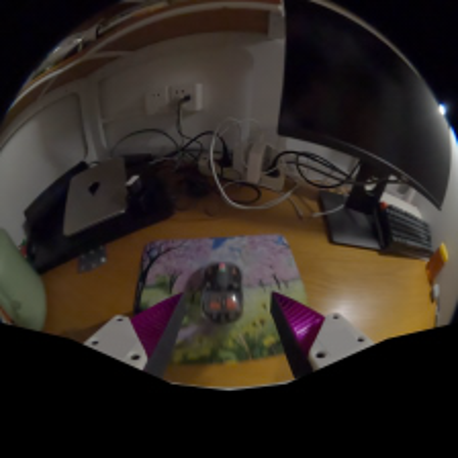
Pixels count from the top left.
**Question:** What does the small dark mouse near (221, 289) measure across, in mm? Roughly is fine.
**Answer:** 46mm.

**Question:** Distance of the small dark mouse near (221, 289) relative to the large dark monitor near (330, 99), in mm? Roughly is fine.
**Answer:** 310mm.

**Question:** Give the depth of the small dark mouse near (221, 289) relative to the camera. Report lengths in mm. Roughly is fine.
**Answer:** 216mm.

